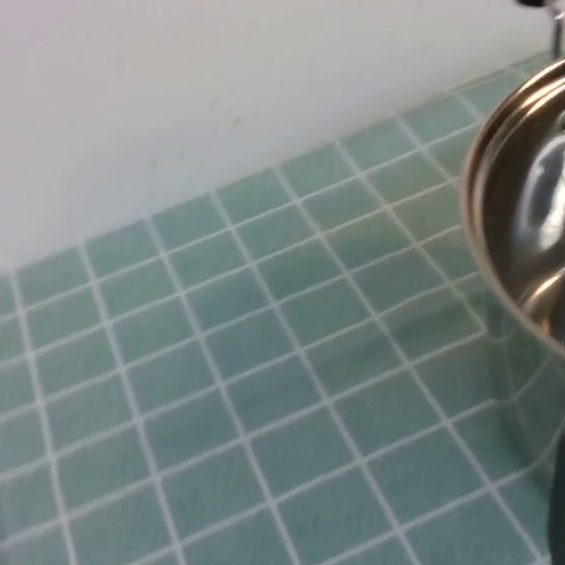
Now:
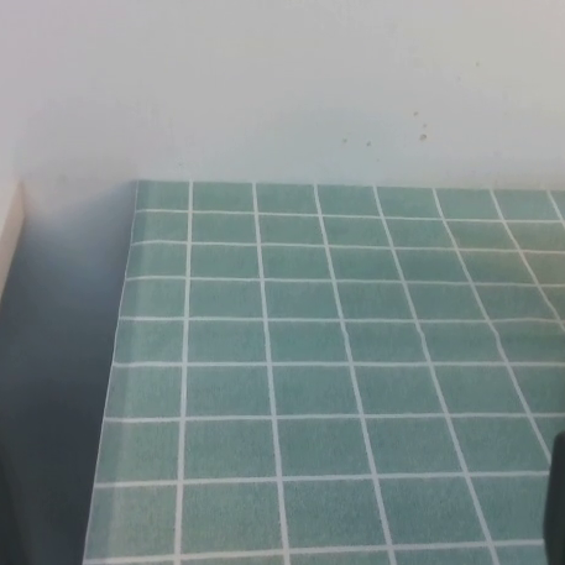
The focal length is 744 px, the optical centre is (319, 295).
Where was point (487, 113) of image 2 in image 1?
[296, 69]
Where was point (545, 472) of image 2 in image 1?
[481, 490]
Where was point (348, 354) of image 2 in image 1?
[237, 426]
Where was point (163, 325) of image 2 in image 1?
[29, 477]
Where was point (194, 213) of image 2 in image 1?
[26, 311]
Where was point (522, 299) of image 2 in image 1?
[403, 271]
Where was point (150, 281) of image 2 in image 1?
[0, 424]
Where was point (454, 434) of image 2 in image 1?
[374, 483]
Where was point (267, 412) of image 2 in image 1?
[168, 541]
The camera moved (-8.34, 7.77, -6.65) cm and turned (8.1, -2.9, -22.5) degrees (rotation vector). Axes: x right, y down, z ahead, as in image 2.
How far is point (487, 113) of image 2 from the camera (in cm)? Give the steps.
Match in image 1: (296, 69)
Lens distortion: small
With the camera's turn undone = (296, 69) rotated by (-8.1, 2.9, 22.5) degrees = (399, 192)
Parallax in x = 399 - 487 = -88 px
Pixels from centre = 399 - 319 = 80 px
Depth = (focal length * move right - pixels from centre * move ahead) / parallax = (744 * (-8.34) - 80 * (-6.65)) / (-88) = (-6204.96 - (-532)) / (-88) = -5672.96 / (-88) = 64.5 cm
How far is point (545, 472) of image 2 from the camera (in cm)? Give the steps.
Match in image 1: (481, 490)
Lens distortion: small
With the camera's turn undone = (481, 490) rotated by (-8.1, 2.9, 22.5) degrees = (416, 667)
Parallax in y = 667 - 472 = 195 px
Pixels from centre = 667 - 295 = 372 px
Depth = (focal length * move down - pixels from centre * move ahead) / parallax = (744 * 7.77 - 372 * (-6.65)) / 195 = (5780.88 - (-2473.8)) / 195 = 8254.68 / 195 = 42.3 cm
